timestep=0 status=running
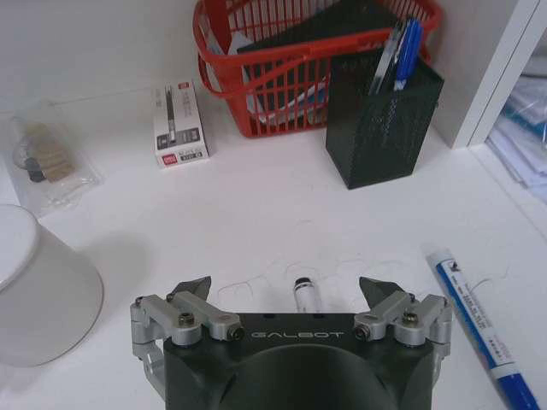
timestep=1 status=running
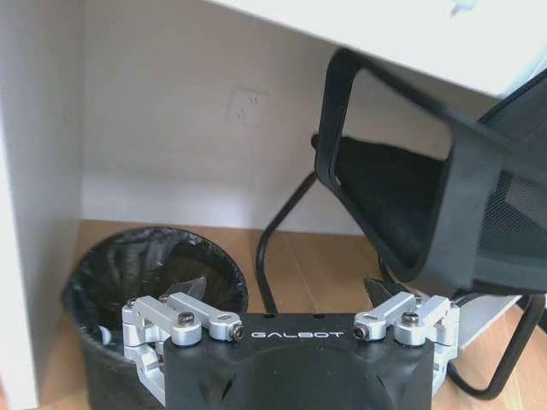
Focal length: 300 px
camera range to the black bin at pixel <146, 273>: 496 millimeters
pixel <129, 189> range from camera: 787 millimeters
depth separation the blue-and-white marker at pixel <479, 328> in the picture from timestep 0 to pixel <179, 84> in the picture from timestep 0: 188 millimeters
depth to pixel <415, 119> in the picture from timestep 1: 819 millimeters
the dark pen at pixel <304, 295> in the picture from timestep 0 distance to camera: 242 millimeters
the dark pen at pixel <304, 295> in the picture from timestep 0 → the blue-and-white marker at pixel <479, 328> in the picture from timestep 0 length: 124 millimeters
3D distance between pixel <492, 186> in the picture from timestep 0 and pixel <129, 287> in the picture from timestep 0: 365 millimeters
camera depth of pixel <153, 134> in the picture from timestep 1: 715 millimeters
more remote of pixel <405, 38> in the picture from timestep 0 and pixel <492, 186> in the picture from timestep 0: pixel <492, 186> in the picture from timestep 0
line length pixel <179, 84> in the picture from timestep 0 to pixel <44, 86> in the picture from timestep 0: 200 millimeters
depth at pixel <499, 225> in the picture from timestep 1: 385 millimeters
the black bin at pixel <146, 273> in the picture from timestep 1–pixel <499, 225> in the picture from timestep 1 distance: 531 millimeters
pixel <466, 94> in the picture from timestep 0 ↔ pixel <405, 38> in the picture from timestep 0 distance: 93 millimeters
